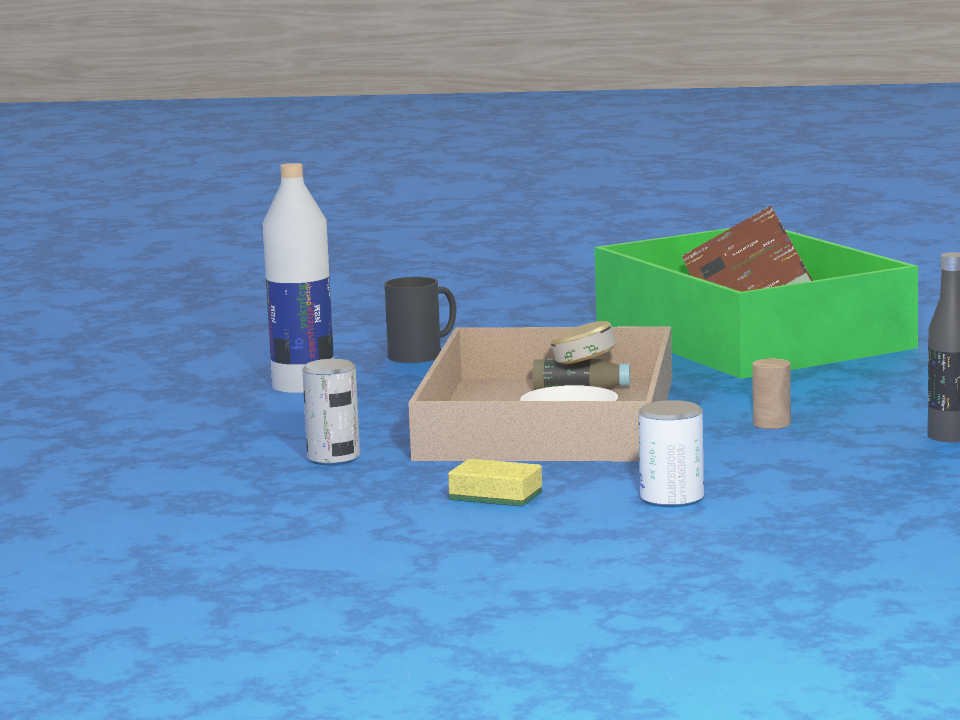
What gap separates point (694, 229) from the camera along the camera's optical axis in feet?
14.647

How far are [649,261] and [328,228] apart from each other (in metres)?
0.988

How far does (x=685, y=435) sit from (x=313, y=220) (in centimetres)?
77.2

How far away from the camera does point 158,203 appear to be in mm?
4928

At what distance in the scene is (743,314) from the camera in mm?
3404

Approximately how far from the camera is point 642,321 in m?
3.644

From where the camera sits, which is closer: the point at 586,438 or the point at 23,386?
the point at 586,438

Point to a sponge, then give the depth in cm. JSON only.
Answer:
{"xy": [495, 482], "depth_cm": 289.5}

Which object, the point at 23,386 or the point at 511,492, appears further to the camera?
the point at 23,386

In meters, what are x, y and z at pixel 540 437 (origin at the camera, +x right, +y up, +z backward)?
(0.075, -0.095, -3.062)

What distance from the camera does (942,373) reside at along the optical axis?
3065 mm

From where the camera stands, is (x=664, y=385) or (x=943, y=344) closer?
(x=943, y=344)

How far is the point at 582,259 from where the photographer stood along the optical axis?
4.245 meters

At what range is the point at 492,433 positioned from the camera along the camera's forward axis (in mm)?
3069

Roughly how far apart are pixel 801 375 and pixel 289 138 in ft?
8.135

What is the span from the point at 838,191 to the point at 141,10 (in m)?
2.289

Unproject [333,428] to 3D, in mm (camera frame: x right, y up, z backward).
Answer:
(-181, -85, -3070)

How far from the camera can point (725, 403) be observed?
3.300 metres
